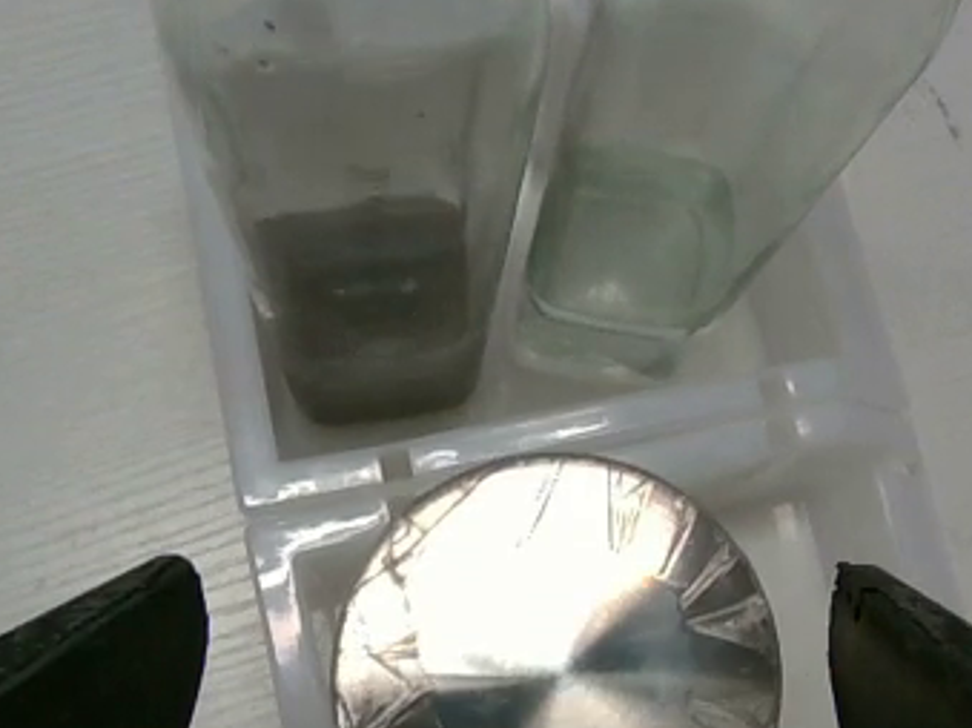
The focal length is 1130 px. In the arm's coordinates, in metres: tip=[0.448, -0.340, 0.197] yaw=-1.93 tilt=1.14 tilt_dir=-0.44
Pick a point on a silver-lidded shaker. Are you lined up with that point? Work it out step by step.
Silver-lidded shaker: at (557, 677)
Spot straight below the gripper: (493, 607)
Offset right in the picture ≈ 0.010 m
Offset up in the picture ≈ -0.010 m
Picture right, in the arm's axes = (cos(yaw), sin(yaw)) = (cos(-1.93), sin(-1.93)) = (-0.352, -0.936)
Picture up, in the arm's axes = (-sin(yaw), cos(yaw)) = (0.936, -0.352)
Move = offset right · picture right + offset up · picture up = 0.010 · (-0.352, -0.936) + (-0.010) · (0.936, -0.352) = (-0.013, -0.006) m
Goal = tip + move = (0.448, -0.340) + (-0.013, -0.006) = (0.435, -0.346) m
Distance to move = √((-0.013)² + (-0.006)²) = 0.014 m
Lined up (within 0.02 m)? 0.014 < 0.02, so yes
